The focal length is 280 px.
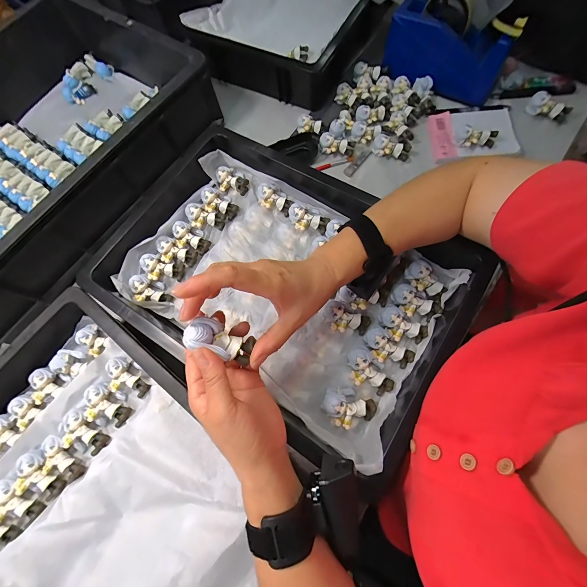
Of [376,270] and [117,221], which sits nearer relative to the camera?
[376,270]

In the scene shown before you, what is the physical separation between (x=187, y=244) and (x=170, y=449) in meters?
0.280

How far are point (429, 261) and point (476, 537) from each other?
28.9 centimetres

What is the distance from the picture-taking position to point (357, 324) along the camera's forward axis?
0.378 metres

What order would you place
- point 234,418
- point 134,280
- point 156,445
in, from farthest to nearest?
1. point 134,280
2. point 156,445
3. point 234,418

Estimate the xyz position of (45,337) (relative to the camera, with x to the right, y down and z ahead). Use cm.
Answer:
(-34.3, 6.1, 39.1)

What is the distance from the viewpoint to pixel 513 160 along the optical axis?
10.91 inches

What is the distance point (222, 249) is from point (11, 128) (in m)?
0.499

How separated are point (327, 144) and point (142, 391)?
486mm

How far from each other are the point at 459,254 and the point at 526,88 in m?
0.347

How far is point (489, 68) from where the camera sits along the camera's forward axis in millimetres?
438

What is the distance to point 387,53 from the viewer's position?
48.4cm

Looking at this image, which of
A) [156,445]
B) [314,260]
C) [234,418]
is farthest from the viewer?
[156,445]

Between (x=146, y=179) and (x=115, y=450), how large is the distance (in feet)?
1.354

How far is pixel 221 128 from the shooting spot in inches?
17.44

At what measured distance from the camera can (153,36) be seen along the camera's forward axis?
0.460 meters

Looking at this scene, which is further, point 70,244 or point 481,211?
point 70,244

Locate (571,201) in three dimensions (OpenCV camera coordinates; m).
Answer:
(0.210, -0.069, 0.213)

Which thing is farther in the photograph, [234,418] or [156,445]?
[156,445]

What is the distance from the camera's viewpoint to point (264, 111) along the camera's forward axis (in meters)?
0.583

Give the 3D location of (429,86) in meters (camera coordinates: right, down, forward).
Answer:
(0.231, -0.349, 0.478)

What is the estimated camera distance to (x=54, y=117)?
1.863 ft

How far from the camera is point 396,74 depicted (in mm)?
501
